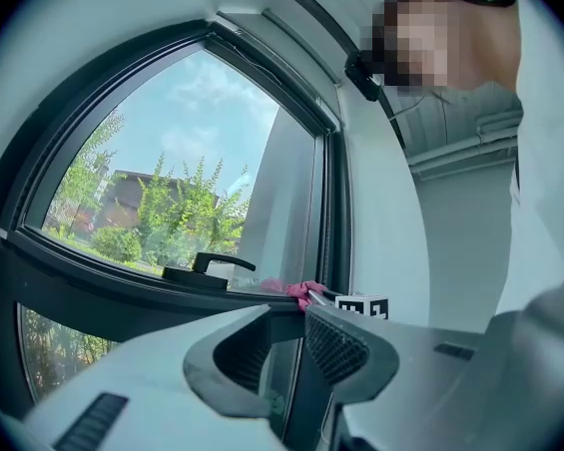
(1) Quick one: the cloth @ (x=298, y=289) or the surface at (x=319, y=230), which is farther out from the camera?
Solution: The surface at (x=319, y=230)
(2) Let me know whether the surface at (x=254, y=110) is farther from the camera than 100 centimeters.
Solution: Nope
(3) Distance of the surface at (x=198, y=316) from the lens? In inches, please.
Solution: 7.7 inches
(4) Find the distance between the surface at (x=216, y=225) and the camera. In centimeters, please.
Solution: 34.8 centimeters
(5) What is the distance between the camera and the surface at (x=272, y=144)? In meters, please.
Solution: 0.517 meters
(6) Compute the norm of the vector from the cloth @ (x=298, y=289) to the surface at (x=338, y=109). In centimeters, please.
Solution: 98.0 centimeters
